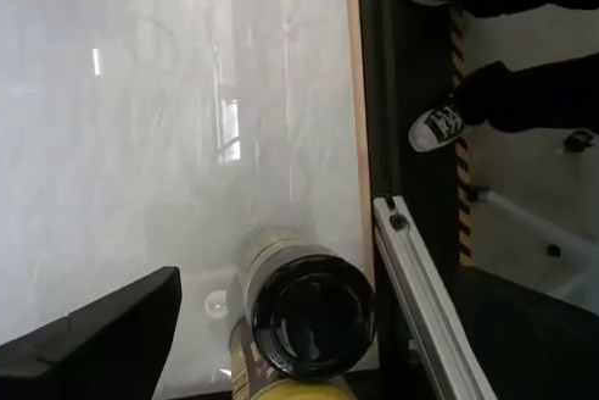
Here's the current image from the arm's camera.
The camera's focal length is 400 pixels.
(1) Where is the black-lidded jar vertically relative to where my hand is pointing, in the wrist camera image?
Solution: 1.6 cm down
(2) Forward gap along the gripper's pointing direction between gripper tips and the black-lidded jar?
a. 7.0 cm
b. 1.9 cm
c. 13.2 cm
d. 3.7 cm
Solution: b. 1.9 cm
